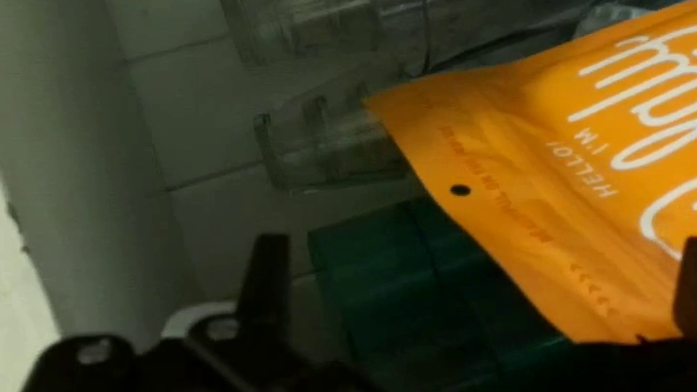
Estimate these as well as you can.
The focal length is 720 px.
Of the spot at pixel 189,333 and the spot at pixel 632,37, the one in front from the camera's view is the spot at pixel 189,333.
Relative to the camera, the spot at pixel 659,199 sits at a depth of 7.6 inches.
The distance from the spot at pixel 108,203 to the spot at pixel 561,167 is 6.1 inches.
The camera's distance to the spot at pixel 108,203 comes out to 9.9 inches.
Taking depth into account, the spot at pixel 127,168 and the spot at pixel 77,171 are 4.1 inches apart.
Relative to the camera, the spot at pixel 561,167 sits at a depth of 8.4 inches.
